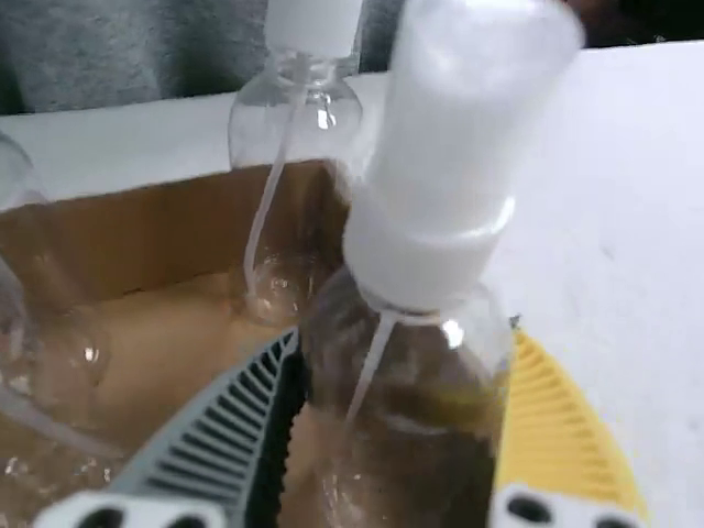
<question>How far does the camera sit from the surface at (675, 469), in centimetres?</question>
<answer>I'd say 20.0 centimetres.</answer>
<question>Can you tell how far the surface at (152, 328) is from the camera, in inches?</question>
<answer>Estimated at 9.1 inches.</answer>
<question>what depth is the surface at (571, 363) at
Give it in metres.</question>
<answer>Roughly 0.229 metres.</answer>
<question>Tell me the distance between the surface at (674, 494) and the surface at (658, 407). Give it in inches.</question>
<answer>Straight line: 1.4 inches.</answer>
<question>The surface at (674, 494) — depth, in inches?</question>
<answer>7.7 inches.</answer>
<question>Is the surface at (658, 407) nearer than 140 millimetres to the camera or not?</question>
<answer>No</answer>
